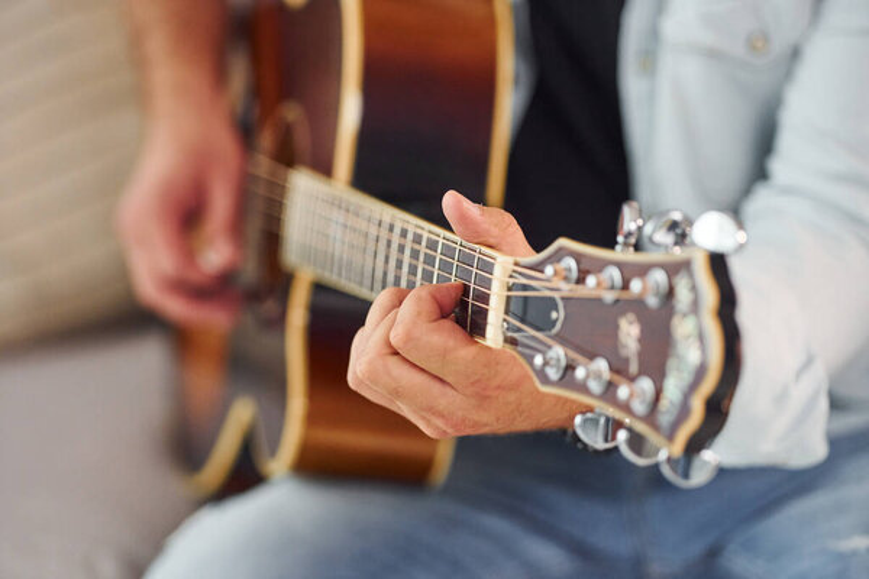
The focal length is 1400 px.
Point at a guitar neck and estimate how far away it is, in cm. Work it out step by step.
Location: (380, 248)
Endpoints: (284, 210), (490, 291)
Span in pixels = √((490 - 284)² + (291 - 210)²) = 221 px
True span ≈ 11.0 cm
Distance from the camera = focal length · true span / span in pixels = 1400 · 11.0 / 221 = 69.7 cm
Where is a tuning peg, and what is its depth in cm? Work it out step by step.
Location: (691, 469)
Endpoints: (662, 474), (719, 463)
Span in pixels = √((719 - 662)² + (474 - 463)²) = 58 px
True span ≈ 2.4 cm
Distance from the camera = focal length · true span / span in pixels = 1400 · 2.4 / 58 = 57.9 cm
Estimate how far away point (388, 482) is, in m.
0.888
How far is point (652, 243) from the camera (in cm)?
53.0
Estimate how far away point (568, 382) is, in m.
0.562
